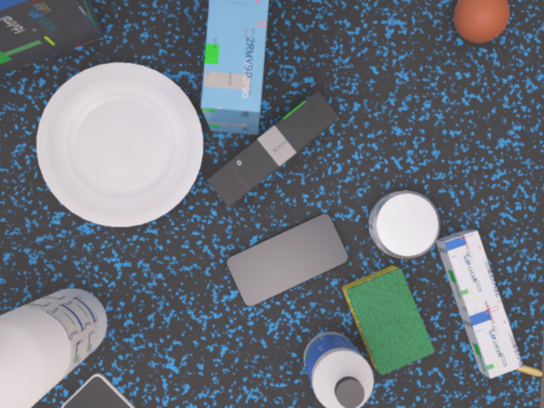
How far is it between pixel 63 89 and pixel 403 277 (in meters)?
0.482

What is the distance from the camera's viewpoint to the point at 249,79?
590 millimetres

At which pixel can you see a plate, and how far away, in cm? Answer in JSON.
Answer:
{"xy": [120, 144], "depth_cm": 75.3}

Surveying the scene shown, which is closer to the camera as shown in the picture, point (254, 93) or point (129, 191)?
point (254, 93)

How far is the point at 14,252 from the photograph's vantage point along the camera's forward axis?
749 millimetres

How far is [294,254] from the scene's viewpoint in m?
0.756

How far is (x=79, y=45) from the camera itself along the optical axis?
0.753 metres

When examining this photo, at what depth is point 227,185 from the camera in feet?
2.379

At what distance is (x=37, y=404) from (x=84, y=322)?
0.171 meters

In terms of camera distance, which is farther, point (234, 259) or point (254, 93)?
point (234, 259)

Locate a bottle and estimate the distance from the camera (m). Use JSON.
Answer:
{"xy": [337, 371], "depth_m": 0.638}

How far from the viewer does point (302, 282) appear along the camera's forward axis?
0.756 m

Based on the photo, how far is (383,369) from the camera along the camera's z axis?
2.392ft

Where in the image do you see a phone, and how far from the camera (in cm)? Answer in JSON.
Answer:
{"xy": [286, 260], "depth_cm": 75.5}

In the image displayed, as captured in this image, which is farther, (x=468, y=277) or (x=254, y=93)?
(x=468, y=277)

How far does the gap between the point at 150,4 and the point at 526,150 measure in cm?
52.6

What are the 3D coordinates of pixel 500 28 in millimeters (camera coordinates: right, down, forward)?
(281, -216, 727)

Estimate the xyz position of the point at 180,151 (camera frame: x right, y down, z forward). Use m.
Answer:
(-0.115, -0.066, 0.750)

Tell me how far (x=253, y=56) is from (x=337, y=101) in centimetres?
20.6

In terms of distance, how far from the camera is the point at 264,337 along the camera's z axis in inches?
29.96
